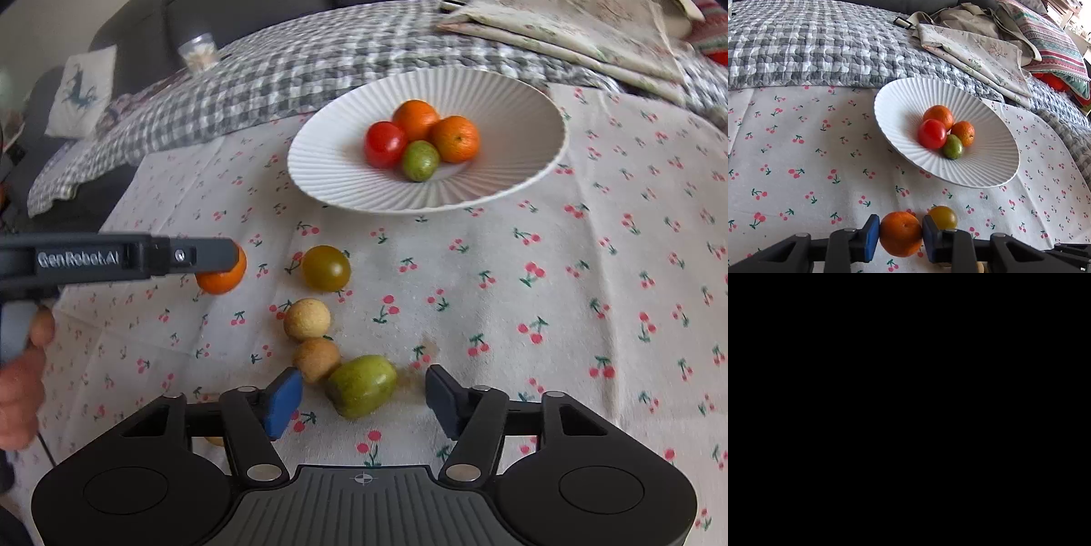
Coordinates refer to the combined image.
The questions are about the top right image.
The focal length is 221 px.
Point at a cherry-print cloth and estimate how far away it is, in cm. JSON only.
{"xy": [785, 152], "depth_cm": 22.8}
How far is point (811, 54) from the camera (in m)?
0.30
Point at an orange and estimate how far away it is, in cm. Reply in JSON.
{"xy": [901, 234], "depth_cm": 13.2}
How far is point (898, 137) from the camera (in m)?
0.26
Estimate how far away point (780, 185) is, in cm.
20.3
